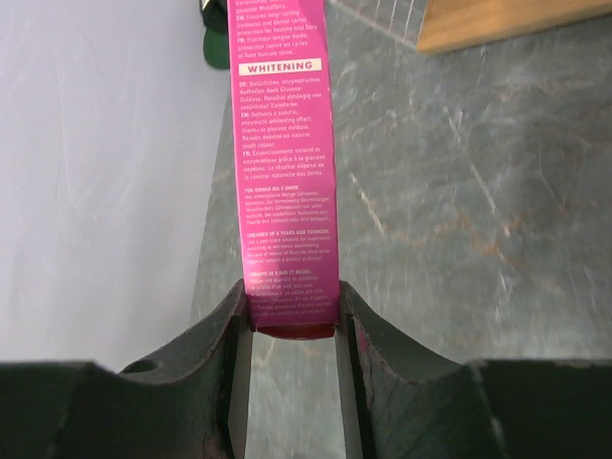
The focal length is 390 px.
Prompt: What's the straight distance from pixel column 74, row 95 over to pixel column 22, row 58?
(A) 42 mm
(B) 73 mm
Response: B

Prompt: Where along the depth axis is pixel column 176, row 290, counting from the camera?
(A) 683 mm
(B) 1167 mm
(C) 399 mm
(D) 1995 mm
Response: A

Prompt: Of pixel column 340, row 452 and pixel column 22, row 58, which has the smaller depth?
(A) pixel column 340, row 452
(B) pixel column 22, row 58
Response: A

